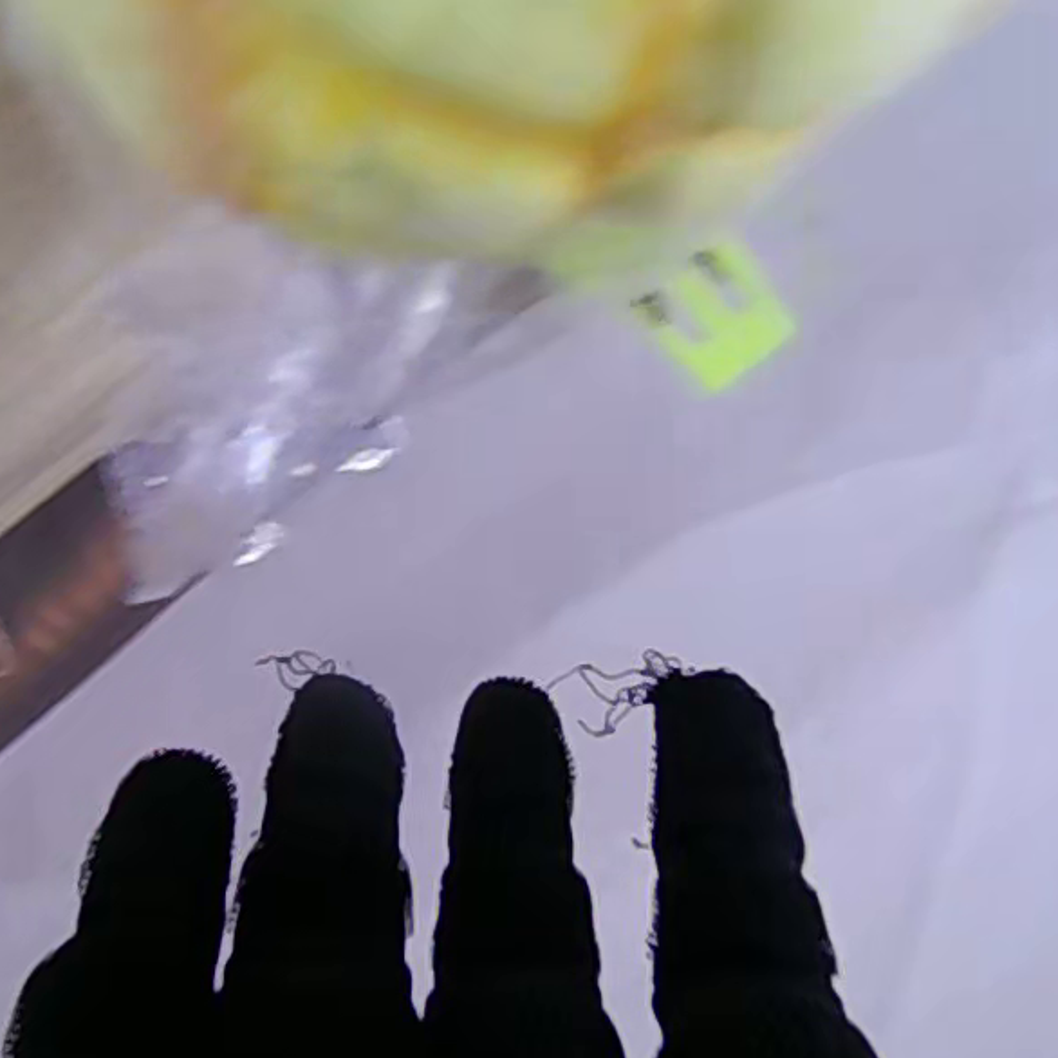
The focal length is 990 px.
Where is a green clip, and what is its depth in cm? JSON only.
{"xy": [717, 316], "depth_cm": 36.3}
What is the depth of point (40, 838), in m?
0.40
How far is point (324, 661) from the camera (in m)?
0.38
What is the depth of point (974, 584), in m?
0.36
